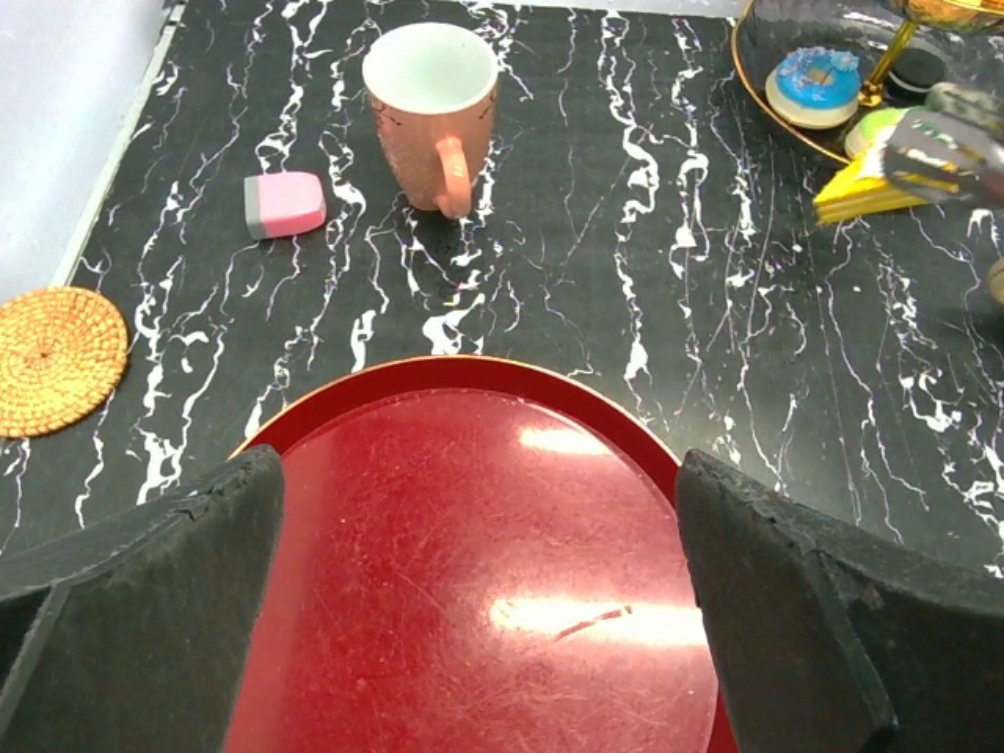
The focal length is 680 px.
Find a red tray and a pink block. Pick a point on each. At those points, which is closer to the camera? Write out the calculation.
Red tray: at (463, 565), depth ≈ 37.2 cm
Pink block: at (286, 204), depth ≈ 46.3 cm
Depths: 37.2 < 46.3
Closer to the camera: red tray
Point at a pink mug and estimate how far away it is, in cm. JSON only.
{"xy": [432, 94], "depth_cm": 41.1}
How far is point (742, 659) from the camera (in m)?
0.110
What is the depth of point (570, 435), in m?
0.407
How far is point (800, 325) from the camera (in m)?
0.450
